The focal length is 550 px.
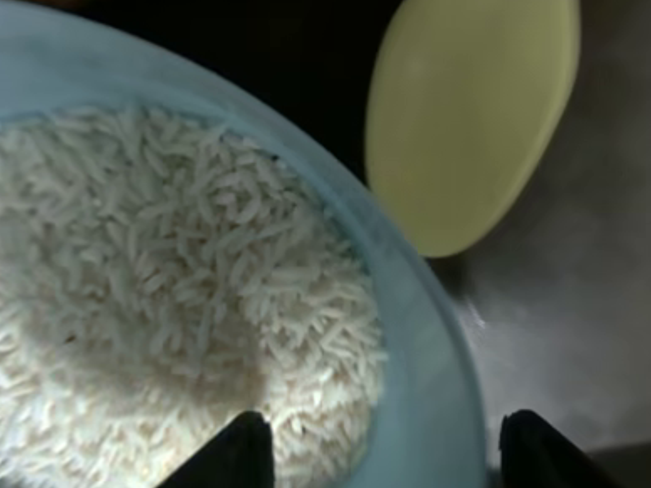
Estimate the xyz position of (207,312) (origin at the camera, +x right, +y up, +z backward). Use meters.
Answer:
(-0.022, -0.013, -0.105)

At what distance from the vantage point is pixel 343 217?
96 millimetres

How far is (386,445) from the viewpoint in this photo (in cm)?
10.3

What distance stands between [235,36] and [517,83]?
0.049 meters

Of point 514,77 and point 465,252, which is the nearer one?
point 514,77

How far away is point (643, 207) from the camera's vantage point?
4.19 inches

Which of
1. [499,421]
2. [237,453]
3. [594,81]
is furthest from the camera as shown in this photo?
[499,421]

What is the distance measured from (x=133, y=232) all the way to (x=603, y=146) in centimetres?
9.1

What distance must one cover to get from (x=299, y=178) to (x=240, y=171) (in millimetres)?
10

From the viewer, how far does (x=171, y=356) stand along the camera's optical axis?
108mm

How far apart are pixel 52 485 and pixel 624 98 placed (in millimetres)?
139

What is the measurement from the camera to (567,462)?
69mm

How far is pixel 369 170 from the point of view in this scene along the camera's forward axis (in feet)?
0.308

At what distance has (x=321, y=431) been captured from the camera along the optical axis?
10.8 centimetres

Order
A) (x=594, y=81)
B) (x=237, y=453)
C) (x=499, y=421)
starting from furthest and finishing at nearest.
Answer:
(x=499, y=421) → (x=594, y=81) → (x=237, y=453)

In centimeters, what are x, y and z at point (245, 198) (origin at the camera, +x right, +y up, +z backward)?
(-1.4, 0.8, -9.9)

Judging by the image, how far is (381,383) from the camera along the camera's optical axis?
4.09 inches

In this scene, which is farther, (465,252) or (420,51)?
(465,252)

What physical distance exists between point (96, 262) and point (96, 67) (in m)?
0.036

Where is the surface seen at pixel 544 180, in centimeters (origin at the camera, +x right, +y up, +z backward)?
(4.4, 1.3, -10.5)

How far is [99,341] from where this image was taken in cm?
10.8

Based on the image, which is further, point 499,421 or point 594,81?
point 499,421
